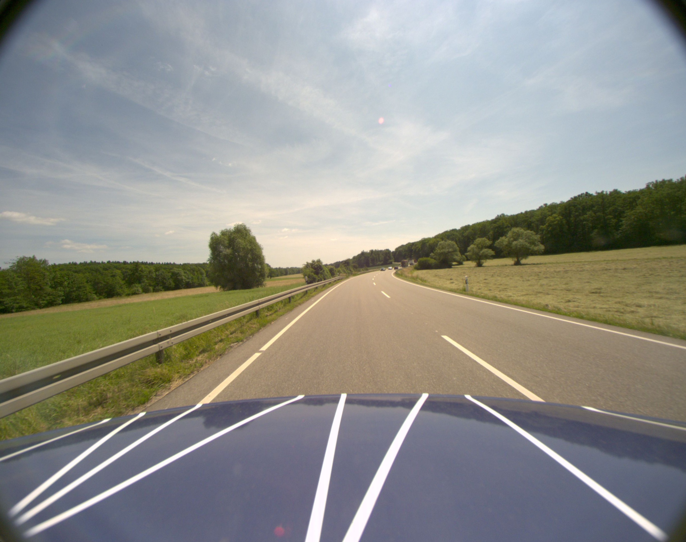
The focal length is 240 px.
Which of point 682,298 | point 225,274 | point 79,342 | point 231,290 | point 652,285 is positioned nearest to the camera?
point 79,342

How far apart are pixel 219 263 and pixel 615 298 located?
57.3 meters

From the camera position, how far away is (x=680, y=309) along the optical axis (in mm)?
11583

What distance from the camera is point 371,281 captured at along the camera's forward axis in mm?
32582

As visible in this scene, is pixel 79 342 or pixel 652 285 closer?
pixel 79 342

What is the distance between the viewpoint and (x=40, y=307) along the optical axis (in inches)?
2864

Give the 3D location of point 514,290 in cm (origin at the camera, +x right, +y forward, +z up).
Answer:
(1683, 2388, -169)

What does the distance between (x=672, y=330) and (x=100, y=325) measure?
29365 mm

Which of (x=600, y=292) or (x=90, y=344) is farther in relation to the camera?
(x=600, y=292)

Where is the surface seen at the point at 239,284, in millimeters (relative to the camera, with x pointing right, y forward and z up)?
(-23771, 54887, -2395)

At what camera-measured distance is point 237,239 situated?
53477 mm

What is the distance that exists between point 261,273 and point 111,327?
42.4 metres

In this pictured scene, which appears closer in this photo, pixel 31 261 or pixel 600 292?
pixel 600 292

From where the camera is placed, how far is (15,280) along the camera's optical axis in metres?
67.3

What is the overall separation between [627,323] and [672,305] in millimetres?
5424

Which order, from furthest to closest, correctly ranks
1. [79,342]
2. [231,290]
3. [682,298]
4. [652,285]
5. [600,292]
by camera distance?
1. [231,290]
2. [652,285]
3. [600,292]
4. [682,298]
5. [79,342]

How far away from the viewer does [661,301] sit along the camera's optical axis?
45.1 feet

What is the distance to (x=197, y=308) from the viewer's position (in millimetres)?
21461

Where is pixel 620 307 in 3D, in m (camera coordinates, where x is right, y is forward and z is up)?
(14.82, 12.93, -1.80)

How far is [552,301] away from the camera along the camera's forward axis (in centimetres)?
1694

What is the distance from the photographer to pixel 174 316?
55.9 ft

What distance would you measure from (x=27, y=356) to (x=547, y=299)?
28393 millimetres

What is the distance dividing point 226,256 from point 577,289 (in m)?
56.0
